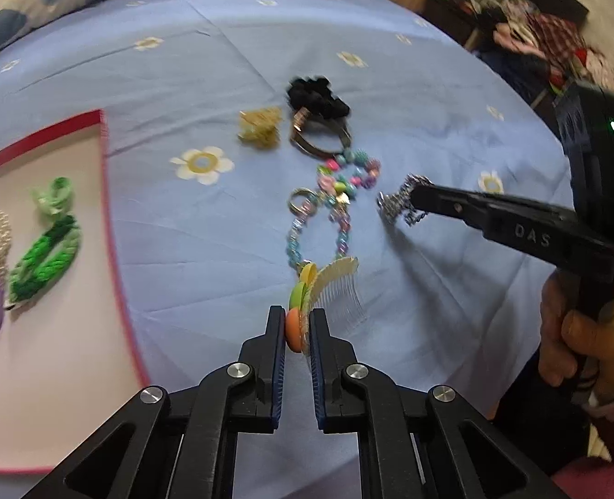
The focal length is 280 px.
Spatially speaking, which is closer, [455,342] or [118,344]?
[118,344]

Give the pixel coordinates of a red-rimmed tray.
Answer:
(104, 171)

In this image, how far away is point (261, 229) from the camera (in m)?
0.204

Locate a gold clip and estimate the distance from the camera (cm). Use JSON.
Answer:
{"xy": [260, 127], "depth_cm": 23.5}

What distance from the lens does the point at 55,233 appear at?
15.1 cm

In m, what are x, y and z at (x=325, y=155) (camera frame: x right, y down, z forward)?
(0.017, -0.087, 0.253)

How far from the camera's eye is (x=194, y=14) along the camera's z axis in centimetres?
37.5

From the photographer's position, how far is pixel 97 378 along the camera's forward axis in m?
0.124

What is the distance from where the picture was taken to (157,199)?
194mm

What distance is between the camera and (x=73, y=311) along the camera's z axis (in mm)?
138

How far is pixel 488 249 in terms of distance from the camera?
24.7 centimetres

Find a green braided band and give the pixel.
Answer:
(48, 258)

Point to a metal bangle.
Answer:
(309, 139)

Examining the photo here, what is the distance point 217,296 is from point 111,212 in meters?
0.110

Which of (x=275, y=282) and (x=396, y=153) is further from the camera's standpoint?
(x=396, y=153)

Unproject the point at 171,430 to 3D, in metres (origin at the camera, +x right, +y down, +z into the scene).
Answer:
(-0.038, 0.052, 0.062)

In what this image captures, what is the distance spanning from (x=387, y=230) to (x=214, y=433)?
0.205 m

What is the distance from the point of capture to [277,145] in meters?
0.251

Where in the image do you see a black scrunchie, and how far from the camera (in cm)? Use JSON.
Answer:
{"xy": [316, 94], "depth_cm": 25.9}

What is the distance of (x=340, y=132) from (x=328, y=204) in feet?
0.335

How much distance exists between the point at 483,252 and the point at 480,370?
0.116m

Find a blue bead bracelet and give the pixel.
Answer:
[294, 235]

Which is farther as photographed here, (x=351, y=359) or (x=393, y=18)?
(x=393, y=18)
